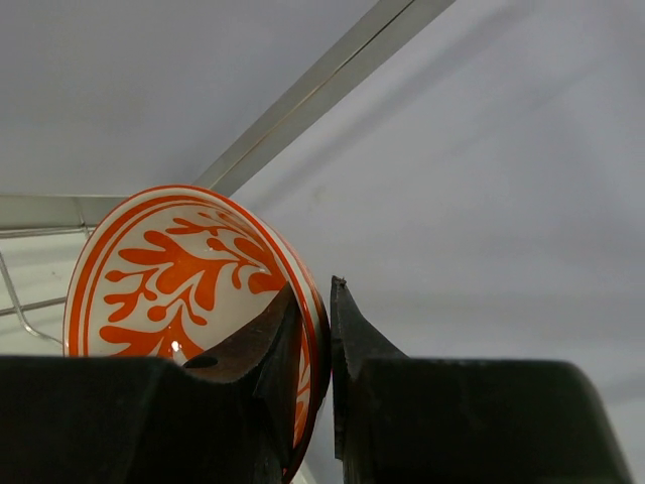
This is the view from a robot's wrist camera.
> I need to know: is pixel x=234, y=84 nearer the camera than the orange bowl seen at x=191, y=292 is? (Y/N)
N.
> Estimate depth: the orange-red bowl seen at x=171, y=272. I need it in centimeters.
Around 17.5 cm.
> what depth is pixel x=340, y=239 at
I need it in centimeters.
Around 28.0 cm.
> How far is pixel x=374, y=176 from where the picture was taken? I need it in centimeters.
Around 26.0 cm.
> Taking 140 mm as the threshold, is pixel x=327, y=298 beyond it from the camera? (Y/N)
Y.
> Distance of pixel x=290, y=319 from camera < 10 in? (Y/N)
Y.
